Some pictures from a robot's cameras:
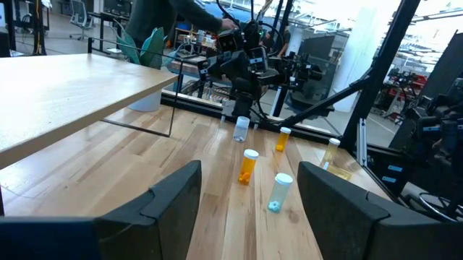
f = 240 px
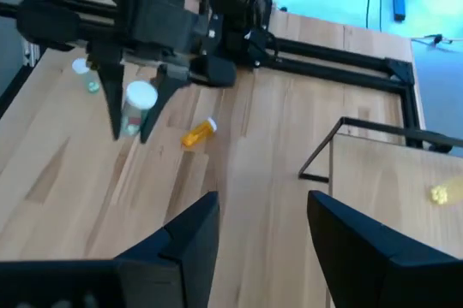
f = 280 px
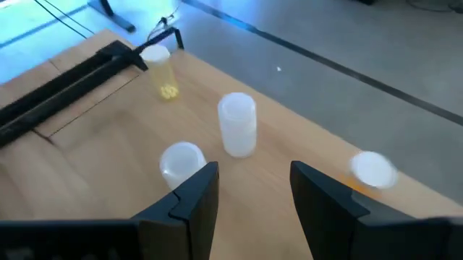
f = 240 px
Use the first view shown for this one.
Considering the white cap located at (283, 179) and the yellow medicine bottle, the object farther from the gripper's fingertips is the yellow medicine bottle.
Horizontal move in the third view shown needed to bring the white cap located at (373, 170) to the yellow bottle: left.
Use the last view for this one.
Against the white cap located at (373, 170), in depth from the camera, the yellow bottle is farther.
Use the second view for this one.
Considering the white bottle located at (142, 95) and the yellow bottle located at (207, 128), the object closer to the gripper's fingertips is the white bottle.
